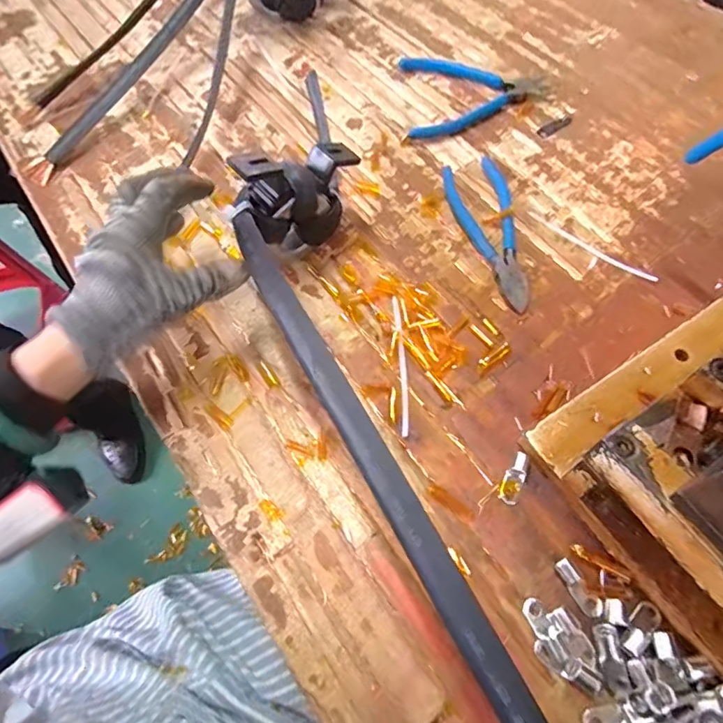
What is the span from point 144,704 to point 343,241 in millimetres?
359

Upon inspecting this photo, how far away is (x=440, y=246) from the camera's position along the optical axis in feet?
1.295

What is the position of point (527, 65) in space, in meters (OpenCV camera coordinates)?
(0.167, -0.298, 0.491)

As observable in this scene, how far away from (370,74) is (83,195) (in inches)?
12.03

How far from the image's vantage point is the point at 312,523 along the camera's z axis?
30.0 cm

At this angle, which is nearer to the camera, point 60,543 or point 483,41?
point 483,41

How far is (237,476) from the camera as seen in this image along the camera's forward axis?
1.035ft

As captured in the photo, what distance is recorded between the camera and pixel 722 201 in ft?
1.300

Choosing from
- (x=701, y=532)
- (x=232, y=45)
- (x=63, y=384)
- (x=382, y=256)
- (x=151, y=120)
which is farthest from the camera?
(x=232, y=45)

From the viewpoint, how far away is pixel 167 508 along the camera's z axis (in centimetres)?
101.1

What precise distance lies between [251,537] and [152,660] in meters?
0.163

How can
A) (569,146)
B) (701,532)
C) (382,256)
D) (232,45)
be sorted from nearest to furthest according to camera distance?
1. (701,532)
2. (382,256)
3. (569,146)
4. (232,45)

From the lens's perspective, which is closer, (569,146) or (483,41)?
(569,146)

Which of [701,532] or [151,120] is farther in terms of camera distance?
[151,120]

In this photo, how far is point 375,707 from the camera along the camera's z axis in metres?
0.254

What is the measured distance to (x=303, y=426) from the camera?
330 millimetres

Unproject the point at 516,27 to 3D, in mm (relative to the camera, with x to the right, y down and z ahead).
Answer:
(167, -359, 523)

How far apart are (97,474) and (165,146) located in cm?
78.6

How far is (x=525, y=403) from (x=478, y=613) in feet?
0.516

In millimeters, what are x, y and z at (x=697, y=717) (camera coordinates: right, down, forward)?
(162, 172, 235)

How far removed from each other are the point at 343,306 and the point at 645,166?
0.291 meters

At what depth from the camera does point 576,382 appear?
1.091ft

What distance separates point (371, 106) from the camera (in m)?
0.479
